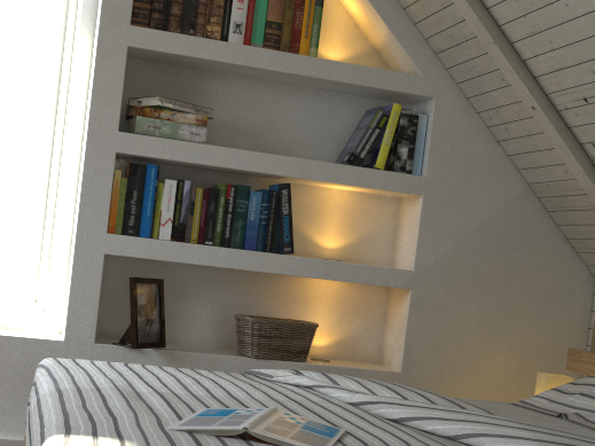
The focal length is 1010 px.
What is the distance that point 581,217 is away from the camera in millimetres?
3368

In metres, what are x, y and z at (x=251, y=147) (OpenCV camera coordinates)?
(-0.16, -0.26, 3.50)

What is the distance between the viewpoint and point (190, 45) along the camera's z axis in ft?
10.7

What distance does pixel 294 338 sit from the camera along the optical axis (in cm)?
333

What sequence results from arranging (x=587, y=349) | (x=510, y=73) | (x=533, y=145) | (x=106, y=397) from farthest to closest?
(x=587, y=349), (x=533, y=145), (x=510, y=73), (x=106, y=397)

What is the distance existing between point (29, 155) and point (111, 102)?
1.52 ft

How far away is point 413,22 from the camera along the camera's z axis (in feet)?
11.3

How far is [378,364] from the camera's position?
11.9 ft

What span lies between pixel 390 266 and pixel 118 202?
1014 mm

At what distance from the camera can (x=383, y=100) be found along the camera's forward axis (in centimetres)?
363

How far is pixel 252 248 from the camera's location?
3.33 m

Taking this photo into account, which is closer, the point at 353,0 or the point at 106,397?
the point at 106,397

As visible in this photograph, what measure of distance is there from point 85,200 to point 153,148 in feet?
0.88

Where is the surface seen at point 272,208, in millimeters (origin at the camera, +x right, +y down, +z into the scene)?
(-83, -47, 3337)

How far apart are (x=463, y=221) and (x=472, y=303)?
284 millimetres

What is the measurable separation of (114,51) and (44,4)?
468 millimetres

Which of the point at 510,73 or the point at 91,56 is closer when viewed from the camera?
the point at 510,73

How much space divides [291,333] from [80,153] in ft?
3.01

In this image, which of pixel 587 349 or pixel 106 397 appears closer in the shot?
pixel 106 397

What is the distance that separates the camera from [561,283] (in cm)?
358

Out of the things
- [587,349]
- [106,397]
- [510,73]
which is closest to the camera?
[106,397]

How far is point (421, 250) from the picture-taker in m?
3.44

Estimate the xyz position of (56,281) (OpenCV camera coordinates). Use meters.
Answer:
(-0.80, 0.20, 3.33)
